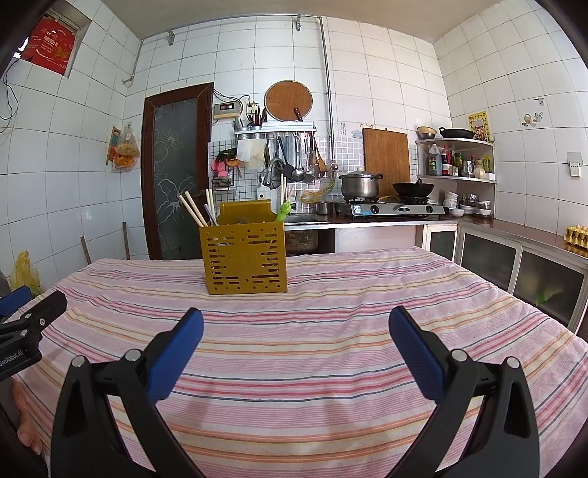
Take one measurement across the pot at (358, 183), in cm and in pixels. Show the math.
Real size ≈ 23.3 cm
Edges: (341, 184), (378, 184)
Size in the image = 378 - 341 = 37 px
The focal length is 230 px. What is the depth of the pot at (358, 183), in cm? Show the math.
Distance = focal length * real size / size in the image = 230 * 23.3 / 37 = 144.8 cm
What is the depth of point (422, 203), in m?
1.374
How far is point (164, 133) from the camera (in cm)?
150.0
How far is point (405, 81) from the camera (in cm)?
156.7
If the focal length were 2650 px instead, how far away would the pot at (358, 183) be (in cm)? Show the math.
Distance = focal length * real size / size in the image = 2650 * 23.3 / 37 = 1668.8 cm
